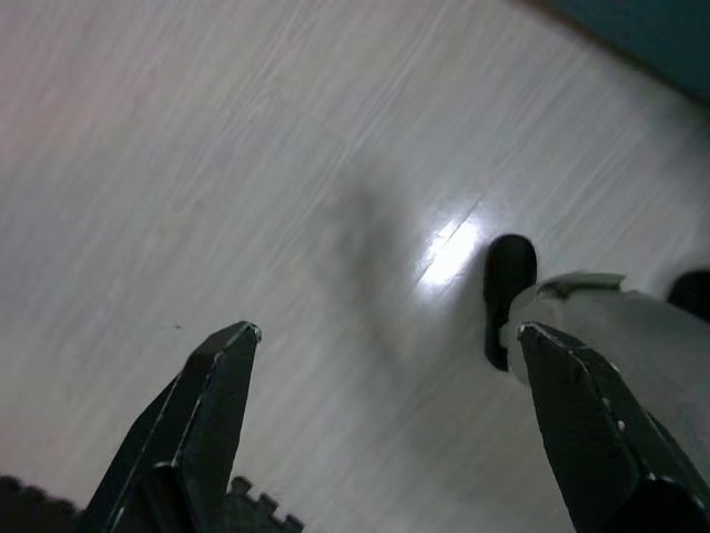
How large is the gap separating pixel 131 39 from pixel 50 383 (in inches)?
22.37

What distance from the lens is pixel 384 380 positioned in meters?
0.646

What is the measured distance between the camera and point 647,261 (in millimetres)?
592

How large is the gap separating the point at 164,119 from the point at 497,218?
1.696ft

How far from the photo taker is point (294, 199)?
669mm

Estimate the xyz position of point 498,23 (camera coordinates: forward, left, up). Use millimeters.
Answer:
(619, -198, 333)

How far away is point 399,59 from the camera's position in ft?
2.065

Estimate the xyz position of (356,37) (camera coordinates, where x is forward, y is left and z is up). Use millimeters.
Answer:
(644, -2, 327)

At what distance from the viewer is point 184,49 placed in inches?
26.79

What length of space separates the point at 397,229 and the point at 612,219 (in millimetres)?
287

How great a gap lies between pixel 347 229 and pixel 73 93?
493mm

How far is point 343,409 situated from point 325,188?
32.6 cm

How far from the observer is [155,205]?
2.304 feet

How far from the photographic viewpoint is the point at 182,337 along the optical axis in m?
0.706

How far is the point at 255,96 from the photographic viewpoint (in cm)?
66.4

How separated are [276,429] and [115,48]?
0.638 m

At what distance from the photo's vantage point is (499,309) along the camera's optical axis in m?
0.578

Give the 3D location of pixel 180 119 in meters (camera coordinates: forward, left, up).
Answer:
(0.687, 0.267, 0.222)
